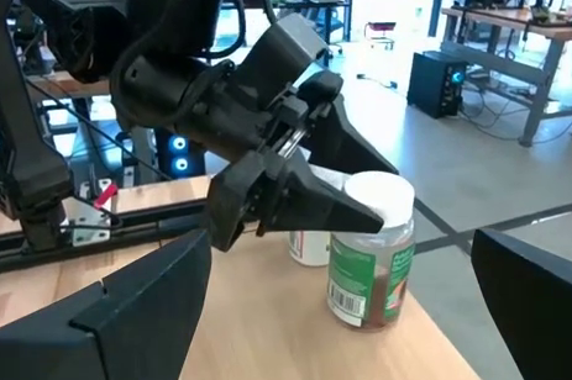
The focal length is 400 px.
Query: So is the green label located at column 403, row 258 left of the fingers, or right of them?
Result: right
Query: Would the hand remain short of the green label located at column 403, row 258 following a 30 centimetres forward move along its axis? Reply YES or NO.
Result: NO
